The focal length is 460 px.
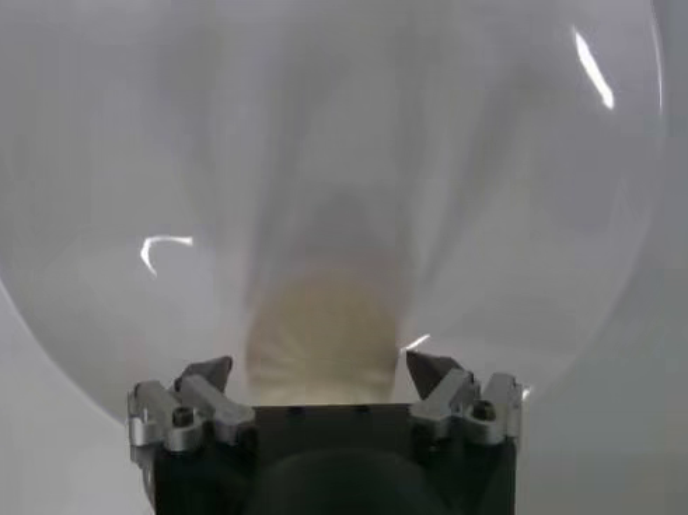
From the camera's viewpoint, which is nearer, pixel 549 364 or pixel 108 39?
pixel 108 39

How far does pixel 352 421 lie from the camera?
161mm

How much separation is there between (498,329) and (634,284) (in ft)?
0.277

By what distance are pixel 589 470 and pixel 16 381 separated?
34.7cm

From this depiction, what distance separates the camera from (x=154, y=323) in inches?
9.24

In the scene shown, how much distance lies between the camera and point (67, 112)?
0.204 m

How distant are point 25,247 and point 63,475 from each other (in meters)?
0.138

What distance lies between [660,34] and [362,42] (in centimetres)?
15.2

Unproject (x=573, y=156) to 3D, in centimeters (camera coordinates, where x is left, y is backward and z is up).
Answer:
(-11.6, -24.4, 5.2)

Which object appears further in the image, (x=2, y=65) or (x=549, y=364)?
(x=549, y=364)

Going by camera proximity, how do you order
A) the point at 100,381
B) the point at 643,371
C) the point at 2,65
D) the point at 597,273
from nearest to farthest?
the point at 2,65, the point at 100,381, the point at 597,273, the point at 643,371

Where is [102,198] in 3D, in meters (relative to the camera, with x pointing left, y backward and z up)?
(0.119, -0.218, 0.029)

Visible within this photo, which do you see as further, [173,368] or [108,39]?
[173,368]

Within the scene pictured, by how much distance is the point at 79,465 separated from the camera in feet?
0.821

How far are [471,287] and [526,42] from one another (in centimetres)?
12.4

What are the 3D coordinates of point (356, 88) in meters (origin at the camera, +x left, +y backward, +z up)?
(-0.006, -0.227, 0.082)

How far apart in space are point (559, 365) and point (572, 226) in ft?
0.255

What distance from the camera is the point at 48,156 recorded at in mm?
205

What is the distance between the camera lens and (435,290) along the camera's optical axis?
0.841ft

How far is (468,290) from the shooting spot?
258mm

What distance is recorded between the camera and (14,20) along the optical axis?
184 mm

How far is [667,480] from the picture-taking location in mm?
311

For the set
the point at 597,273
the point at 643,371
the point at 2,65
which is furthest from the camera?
the point at 643,371
